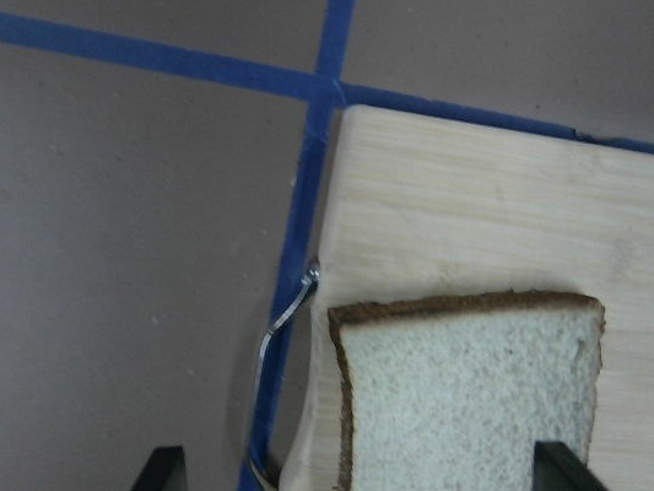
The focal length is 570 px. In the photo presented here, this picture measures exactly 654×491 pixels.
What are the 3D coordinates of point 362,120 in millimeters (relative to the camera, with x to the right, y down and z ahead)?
(13, -45, 209)

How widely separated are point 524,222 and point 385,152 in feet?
0.209

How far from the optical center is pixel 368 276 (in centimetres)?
22.0

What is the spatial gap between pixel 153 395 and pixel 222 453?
3.9cm

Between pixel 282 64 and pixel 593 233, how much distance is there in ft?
0.462

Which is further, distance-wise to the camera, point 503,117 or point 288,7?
point 503,117

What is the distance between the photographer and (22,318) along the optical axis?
0.217m

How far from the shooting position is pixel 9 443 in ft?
0.742

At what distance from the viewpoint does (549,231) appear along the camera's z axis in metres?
0.230

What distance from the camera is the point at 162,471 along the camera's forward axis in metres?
0.129

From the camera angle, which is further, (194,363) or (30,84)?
(194,363)

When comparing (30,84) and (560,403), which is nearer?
(30,84)

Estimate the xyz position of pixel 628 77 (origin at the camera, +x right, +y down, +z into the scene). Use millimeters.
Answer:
(122, -68, 235)

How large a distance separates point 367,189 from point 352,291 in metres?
0.040

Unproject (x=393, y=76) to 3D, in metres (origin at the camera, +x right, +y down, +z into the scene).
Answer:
(0.025, -0.065, 0.221)

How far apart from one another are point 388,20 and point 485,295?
113 mm

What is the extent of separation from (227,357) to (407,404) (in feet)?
0.245

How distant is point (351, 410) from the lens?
216 mm

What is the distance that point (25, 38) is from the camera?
0.199m

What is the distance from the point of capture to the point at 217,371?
9.20 inches

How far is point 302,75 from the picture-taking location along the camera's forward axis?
8.48 inches
